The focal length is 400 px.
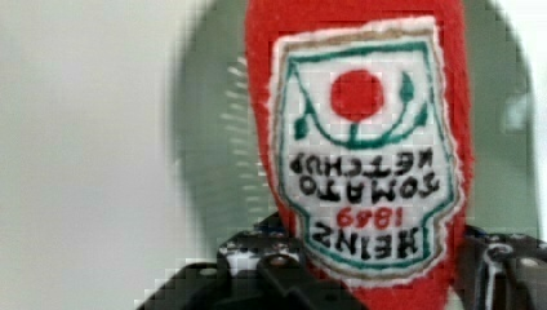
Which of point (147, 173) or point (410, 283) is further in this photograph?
point (147, 173)

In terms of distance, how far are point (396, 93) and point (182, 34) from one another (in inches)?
7.08

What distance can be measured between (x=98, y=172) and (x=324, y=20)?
0.636 feet

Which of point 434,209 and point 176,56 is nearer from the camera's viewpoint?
point 434,209

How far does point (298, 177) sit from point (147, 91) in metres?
0.17

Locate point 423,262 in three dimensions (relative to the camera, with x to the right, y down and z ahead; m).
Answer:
(0.045, 0.035, 0.124)

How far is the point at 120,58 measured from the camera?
0.831 feet

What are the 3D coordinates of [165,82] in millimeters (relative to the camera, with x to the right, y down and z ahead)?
(-72, -44, 254)

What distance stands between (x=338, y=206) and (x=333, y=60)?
4.3 cm

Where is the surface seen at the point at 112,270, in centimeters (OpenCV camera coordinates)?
(-10.2, 7.3, 24.5)

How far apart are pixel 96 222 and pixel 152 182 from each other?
42mm

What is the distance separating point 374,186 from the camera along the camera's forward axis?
11.7cm

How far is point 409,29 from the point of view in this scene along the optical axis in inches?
4.38

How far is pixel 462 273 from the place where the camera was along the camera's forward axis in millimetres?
133

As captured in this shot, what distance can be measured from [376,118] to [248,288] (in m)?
0.06

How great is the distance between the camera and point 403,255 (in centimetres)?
12.2

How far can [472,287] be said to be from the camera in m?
0.13

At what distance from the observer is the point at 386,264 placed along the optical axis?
0.400 feet

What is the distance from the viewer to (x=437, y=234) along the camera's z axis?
0.403ft

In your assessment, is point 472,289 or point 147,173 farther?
point 147,173

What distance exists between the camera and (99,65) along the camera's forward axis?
0.25 meters
